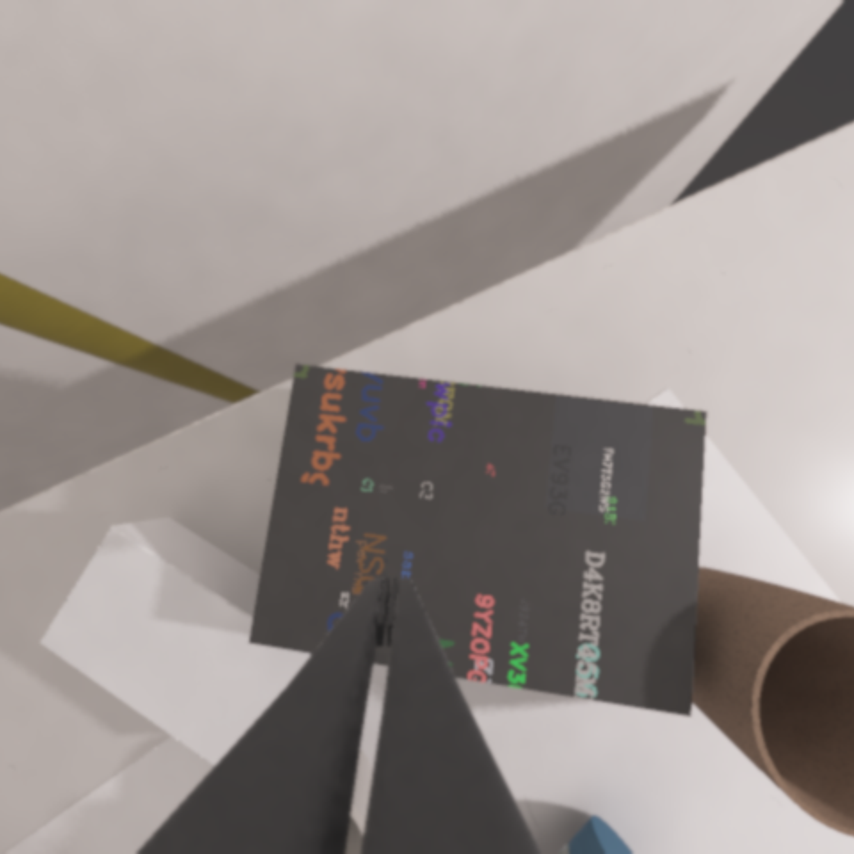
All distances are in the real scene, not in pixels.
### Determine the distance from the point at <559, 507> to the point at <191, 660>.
0.166 m

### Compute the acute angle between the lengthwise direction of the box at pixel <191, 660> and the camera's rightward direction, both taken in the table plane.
29 deg

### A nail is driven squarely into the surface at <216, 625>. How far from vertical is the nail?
0 deg

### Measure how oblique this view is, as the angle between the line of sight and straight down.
7 deg

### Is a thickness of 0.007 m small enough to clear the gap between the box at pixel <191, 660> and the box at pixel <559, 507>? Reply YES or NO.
NO

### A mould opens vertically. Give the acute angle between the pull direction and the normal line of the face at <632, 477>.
0 deg

